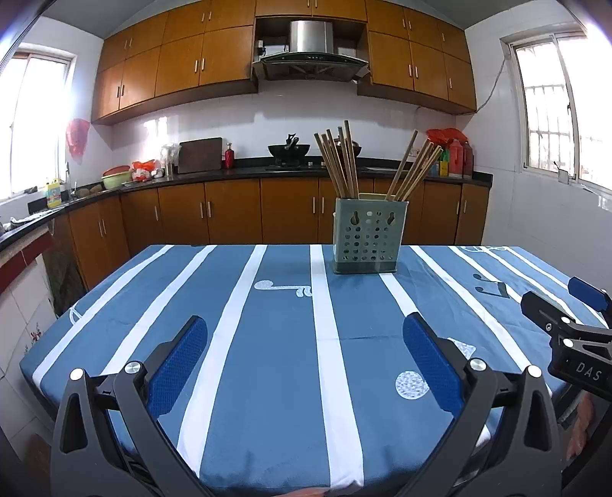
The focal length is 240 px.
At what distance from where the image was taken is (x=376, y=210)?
39.4 centimetres

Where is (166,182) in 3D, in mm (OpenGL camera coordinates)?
(-965, 459, -1393)

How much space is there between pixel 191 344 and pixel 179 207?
5.319 ft

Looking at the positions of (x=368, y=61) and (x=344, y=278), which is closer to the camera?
(x=344, y=278)

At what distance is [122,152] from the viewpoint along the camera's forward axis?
173.9 centimetres

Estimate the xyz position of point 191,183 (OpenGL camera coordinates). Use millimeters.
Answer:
(-760, 434, -1409)

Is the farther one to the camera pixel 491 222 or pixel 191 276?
pixel 491 222

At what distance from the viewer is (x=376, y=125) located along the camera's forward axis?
1879 mm

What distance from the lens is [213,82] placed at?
1.33 meters

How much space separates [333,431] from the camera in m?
0.16

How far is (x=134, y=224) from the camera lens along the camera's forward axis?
57.49 inches

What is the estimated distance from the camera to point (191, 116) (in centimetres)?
172.6

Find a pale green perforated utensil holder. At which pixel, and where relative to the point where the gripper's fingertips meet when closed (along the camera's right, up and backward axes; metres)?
[366, 237], offset (0.112, 0.054, -0.288)

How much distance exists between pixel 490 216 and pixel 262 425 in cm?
226.3

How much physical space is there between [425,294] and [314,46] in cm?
191.4

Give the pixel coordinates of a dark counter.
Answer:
(230, 168)

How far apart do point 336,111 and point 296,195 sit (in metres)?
0.98

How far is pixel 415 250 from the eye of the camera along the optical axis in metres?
0.56

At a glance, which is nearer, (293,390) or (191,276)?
(293,390)
